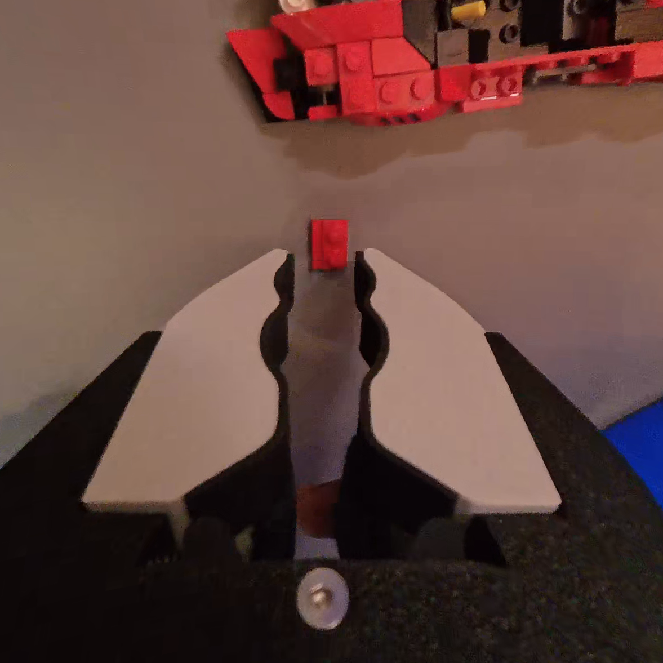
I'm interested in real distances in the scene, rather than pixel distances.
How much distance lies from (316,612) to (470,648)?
0.017 m

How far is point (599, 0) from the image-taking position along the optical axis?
0.113 m

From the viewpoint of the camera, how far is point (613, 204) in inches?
5.86

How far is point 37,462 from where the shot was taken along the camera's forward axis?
2.78 inches

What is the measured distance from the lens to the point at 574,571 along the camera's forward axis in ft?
0.197

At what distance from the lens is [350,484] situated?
19.1 cm

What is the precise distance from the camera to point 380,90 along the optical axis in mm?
108

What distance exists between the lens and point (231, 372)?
85mm

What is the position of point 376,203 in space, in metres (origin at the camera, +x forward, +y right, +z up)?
(0.144, 0.015, 0.043)

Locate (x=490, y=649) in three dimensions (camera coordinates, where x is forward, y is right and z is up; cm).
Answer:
(5.0, 1.6, -3.2)

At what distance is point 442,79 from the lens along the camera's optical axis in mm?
105

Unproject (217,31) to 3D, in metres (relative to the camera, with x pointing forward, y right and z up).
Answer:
(0.119, -0.032, 0.085)

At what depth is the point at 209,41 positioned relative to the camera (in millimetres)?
119
